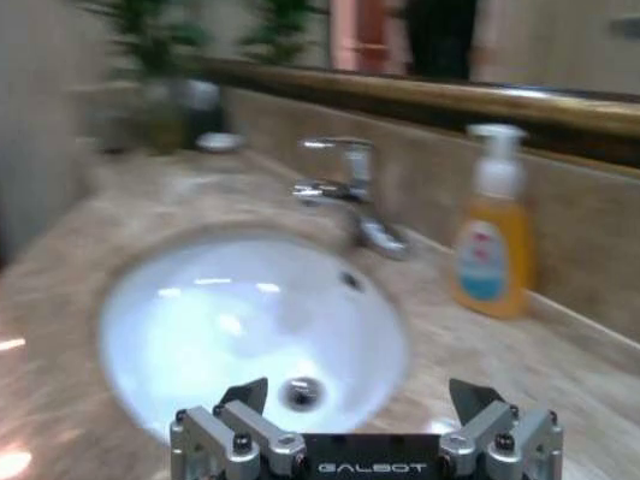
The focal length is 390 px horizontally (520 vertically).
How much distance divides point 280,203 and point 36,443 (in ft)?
1.75

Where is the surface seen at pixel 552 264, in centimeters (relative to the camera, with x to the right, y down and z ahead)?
(27.5, 2.1, 44.6)

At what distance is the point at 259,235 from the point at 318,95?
27.8 centimetres

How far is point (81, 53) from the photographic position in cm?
124.3

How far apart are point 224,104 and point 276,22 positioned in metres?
0.25

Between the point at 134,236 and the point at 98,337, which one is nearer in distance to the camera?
the point at 98,337

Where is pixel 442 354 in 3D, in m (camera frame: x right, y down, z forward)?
(0.125, 0.088, 0.391)

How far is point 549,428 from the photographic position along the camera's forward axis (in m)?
0.14

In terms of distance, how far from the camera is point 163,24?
104.6cm

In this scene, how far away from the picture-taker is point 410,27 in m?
1.49

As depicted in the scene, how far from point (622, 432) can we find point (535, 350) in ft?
0.31

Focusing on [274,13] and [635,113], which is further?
[274,13]

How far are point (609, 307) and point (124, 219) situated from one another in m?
0.71

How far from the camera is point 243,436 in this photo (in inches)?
5.03

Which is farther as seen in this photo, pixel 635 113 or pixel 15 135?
pixel 15 135

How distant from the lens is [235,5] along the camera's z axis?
4.613ft

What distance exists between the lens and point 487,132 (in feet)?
1.39

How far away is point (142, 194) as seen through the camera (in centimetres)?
82.6

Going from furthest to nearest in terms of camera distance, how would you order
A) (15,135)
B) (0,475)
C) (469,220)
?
1. (15,135)
2. (469,220)
3. (0,475)

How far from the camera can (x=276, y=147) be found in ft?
3.31

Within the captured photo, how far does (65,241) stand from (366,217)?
468 millimetres

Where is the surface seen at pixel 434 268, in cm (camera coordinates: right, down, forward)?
(16.2, 3.1, 54.2)

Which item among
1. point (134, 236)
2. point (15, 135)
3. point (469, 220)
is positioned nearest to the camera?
point (469, 220)
